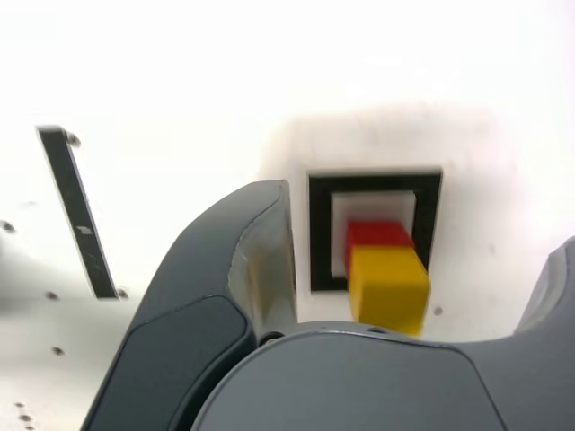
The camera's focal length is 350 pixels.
How far from the camera would you say the spot at (121, 91) is? Use inches. Round it. Answer: 9
depth of the spot at (301, 277)
Use inches. Round it. Answer: 12
Taking depth into account, what's the distance between the spot at (301, 277) and the spot at (111, 24)? Use inches. Round it. Answer: 9
What is the distance between the camera and the spot at (111, 24)? Use inches. Round it. Answer: 9
Do you think the spot at (293, 48) or the spot at (146, 243) is closer to the camera? Answer: spot at (293, 48)
At what distance from the camera does the spot at (55, 172) appear? Use inches. Round it. Answer: 10
is the spot at (571, 151) closer than 4 inches to the camera
(yes/no) Answer: No.
